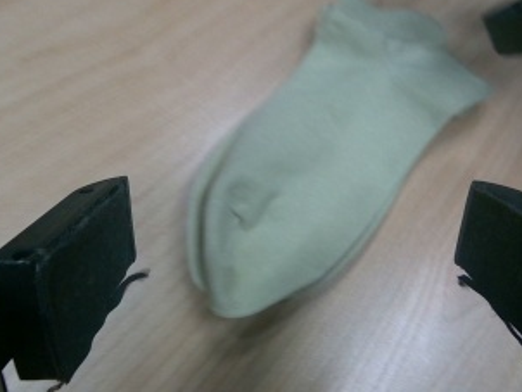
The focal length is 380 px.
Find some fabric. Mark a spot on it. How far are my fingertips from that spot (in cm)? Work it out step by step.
Where the fingertips would meet: pixel (293, 209), depth ≈ 11.4 cm
Fabric: pixel (299, 178), depth ≈ 17.3 cm
Ahead = object depth - fingertip depth = 17.3 - 11.4 = 5.9 cm
Right of the fingertips ≈ 0.8 cm
Down from the fingertips ≈ -1.0 cm
Total distance = sqrt(ahead^2 + right^2 + down^2) = sqrt(5.9^2 + 0.8^2 + (-1.0)^2) = 6.0 cm
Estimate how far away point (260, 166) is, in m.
0.166
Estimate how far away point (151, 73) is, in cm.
19.2
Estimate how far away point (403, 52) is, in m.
0.205
